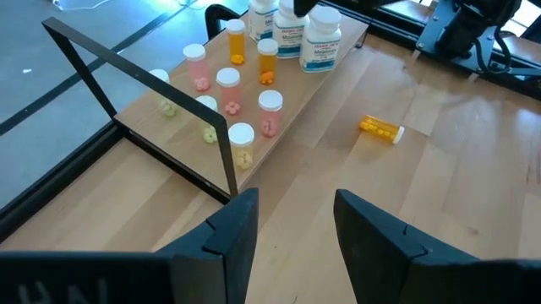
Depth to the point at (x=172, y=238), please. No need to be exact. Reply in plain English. 13 inches, roughly.
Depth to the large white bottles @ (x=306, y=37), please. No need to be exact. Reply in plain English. 15 inches, roughly.
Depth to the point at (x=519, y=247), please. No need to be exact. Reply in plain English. 14 inches, roughly.
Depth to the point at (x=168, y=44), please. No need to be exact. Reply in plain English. 71 inches, roughly.
